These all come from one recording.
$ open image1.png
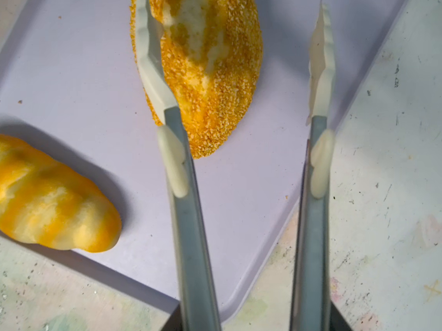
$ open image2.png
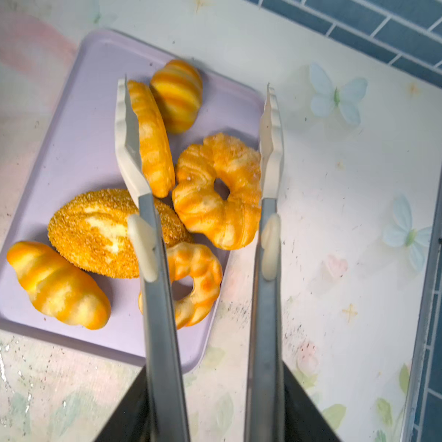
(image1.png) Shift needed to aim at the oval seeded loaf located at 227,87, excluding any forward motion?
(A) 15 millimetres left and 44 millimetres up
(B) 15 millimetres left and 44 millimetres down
A
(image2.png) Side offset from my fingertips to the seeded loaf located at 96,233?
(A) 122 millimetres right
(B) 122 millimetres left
B
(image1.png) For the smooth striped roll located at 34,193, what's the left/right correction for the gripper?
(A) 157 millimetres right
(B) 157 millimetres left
B
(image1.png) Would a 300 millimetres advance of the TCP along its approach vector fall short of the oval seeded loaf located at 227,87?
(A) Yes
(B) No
B
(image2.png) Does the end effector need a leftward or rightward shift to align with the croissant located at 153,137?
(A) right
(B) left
B
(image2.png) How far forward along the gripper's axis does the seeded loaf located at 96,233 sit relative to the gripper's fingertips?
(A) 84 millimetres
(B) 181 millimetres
B
